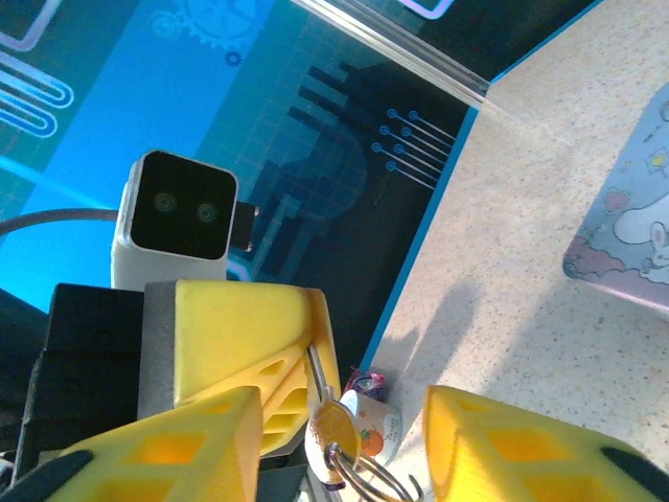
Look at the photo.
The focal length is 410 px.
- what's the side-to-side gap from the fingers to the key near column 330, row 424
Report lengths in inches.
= left by 0.1
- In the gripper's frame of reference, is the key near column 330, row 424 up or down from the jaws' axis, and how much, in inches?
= down by 0.8
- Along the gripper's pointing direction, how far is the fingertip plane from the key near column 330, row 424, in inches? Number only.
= 0.5
